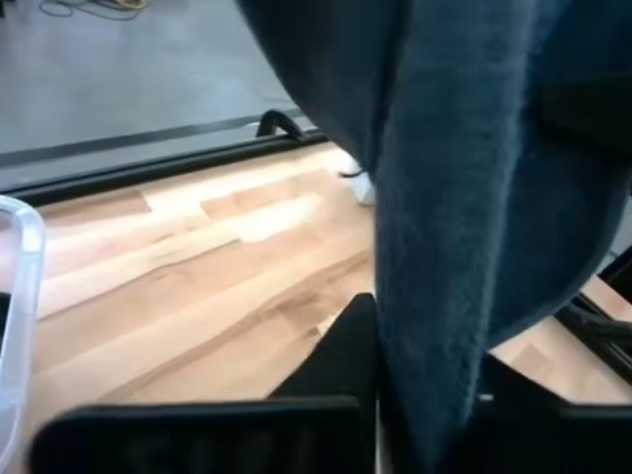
Seen from the camera, the point at x=267, y=99 lies at a depth of 2.50 meters.
The depth of the point at x=249, y=74 is 2.64 meters.
The actual distance between the point at x=127, y=28 and the point at x=249, y=74 is close to 0.73 meters.
From the lens, the point at x=15, y=344 is about 0.23 meters away.
